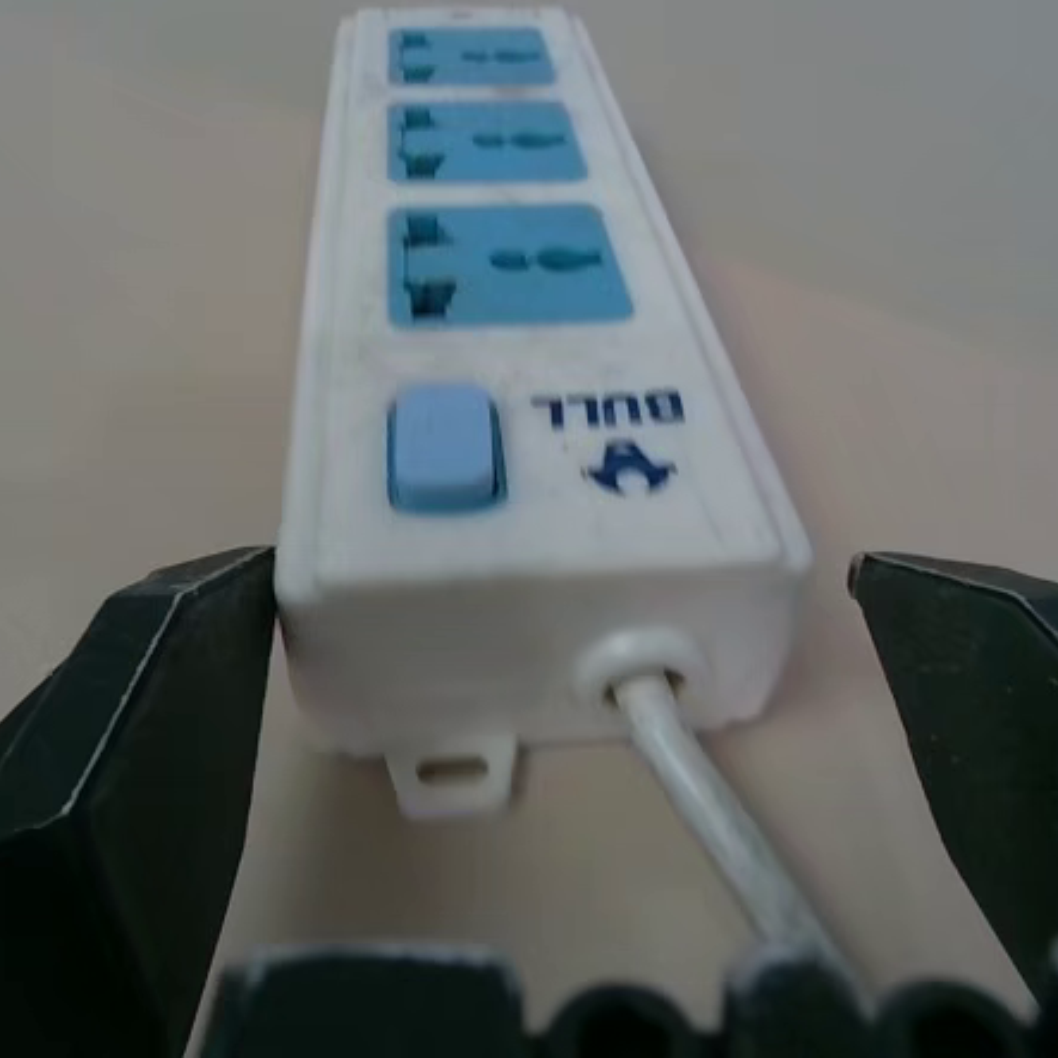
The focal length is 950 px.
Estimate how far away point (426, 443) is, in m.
0.102
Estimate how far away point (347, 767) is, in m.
0.120
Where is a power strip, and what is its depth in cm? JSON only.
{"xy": [514, 342], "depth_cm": 12.4}
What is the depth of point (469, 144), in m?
0.165
